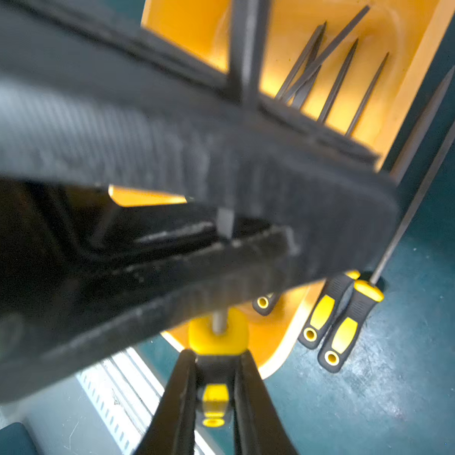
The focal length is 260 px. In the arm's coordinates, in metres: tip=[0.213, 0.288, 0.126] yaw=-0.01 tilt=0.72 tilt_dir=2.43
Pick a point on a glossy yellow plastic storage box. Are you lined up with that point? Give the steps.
Glossy yellow plastic storage box: pixel (402, 27)
Spot straight below the gripper: (289, 295)
Offset right in the picture ≈ 0.064 m
Offset up in the picture ≈ 0.161 m
Picture right, in the arm's axes = (cos(yaw), sin(yaw)) = (cos(-0.01), sin(-0.01)) = (1.000, -0.010)
Picture up, in the arm's axes = (-sin(yaw), cos(yaw)) = (0.010, 1.000)
Move = offset right × picture right + offset up × picture up = 0.064 × (1.000, -0.010) + 0.161 × (0.010, 1.000) = (0.066, 0.160) m
Target = tip + move = (0.213, 0.288) + (0.066, 0.160) = (0.279, 0.448) m
Length of the move = √(0.066² + 0.160²) = 0.173 m
Lined up (within 0.02 m)? 0.173 ≥ 0.02, so no
